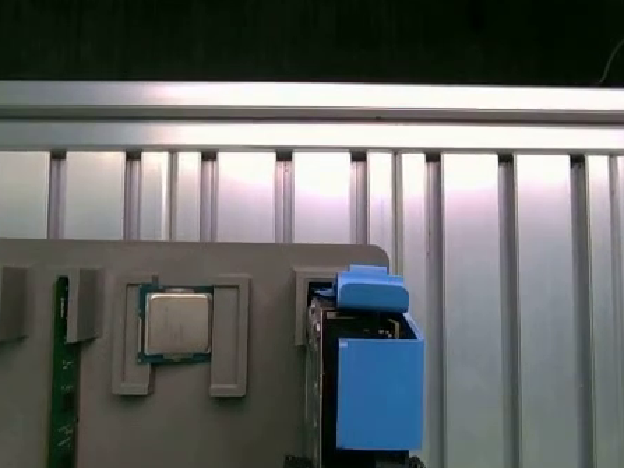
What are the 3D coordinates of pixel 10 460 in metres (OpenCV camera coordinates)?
(-0.149, 0.111, 0.269)

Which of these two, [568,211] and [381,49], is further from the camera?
[381,49]

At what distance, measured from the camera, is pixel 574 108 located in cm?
29.7

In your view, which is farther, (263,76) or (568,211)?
(263,76)

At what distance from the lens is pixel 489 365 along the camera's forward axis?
286 millimetres

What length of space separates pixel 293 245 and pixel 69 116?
139 mm

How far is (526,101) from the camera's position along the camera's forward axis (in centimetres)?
29.7

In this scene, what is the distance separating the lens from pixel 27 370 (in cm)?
27.3

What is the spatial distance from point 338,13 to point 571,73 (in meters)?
0.499

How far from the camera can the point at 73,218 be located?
0.288m

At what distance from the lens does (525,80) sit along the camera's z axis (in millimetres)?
1133

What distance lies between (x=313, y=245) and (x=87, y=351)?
125 mm

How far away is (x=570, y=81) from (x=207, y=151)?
3.488ft

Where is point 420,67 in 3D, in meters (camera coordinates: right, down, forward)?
(0.222, -0.338, 1.127)

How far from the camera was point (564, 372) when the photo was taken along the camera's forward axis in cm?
28.7

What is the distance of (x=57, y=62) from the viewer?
1115mm

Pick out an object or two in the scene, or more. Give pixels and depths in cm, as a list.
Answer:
- memory stick [60, 422]: 25.8 cm
- processor chip [177, 324]: 26.9 cm
- disk [380, 384]: 12.6 cm
- holder tray [250, 461]: 27.2 cm

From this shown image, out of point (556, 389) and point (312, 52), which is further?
point (312, 52)
